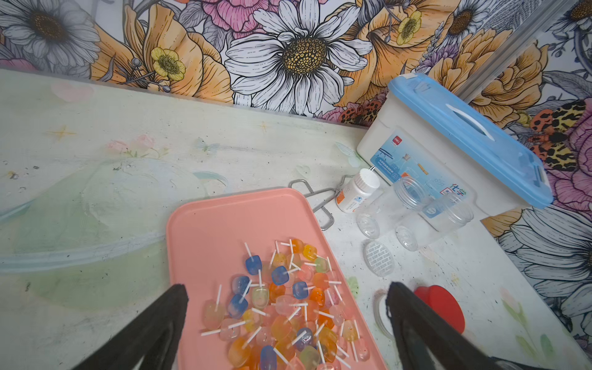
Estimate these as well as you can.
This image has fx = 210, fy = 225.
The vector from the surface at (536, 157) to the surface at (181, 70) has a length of 78.1 cm.
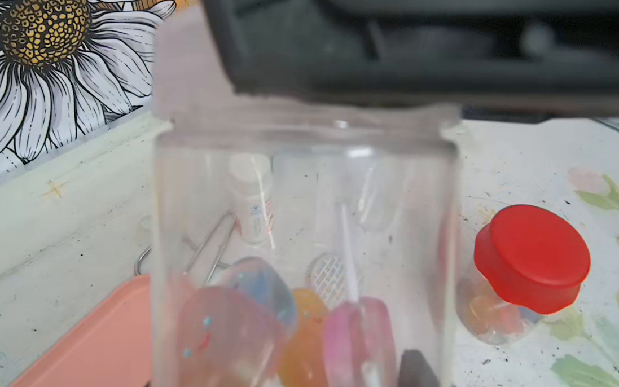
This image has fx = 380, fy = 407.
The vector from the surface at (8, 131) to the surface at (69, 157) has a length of 7.4 cm.
